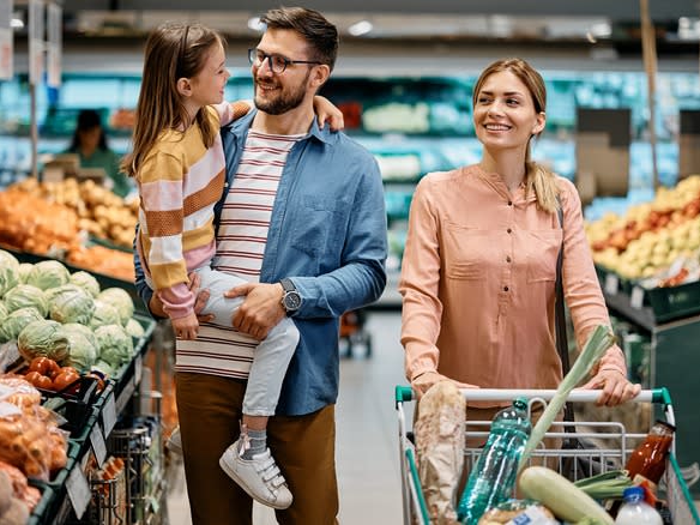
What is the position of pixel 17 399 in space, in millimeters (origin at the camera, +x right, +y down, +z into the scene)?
(-733, 302, 2533)

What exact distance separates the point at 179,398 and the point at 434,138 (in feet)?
28.5

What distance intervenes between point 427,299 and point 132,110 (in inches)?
334

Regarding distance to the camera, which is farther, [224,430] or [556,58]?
[556,58]

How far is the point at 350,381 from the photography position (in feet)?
27.1

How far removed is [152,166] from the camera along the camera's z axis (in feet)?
8.76

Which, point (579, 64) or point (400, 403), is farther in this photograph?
point (579, 64)

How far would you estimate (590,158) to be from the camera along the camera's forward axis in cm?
863

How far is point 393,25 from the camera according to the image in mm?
9800

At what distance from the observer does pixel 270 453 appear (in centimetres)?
274

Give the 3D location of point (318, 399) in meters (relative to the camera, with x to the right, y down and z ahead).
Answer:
(-0.08, 0.34, 2.82)

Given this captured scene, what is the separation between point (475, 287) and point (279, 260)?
1.67ft

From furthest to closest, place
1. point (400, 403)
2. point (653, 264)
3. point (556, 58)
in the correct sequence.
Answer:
point (556, 58), point (653, 264), point (400, 403)

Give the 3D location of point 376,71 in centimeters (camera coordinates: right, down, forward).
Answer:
(24, -171, 1022)

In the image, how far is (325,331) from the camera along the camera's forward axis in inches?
112

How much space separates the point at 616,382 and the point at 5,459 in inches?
51.0

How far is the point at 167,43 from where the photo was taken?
273cm

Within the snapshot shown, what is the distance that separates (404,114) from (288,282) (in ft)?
28.6

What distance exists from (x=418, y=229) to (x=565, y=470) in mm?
702

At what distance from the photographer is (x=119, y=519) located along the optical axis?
336cm

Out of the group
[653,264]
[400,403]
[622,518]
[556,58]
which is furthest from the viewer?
[556,58]

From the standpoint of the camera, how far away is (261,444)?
272 centimetres

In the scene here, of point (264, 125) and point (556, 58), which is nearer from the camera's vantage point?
point (264, 125)
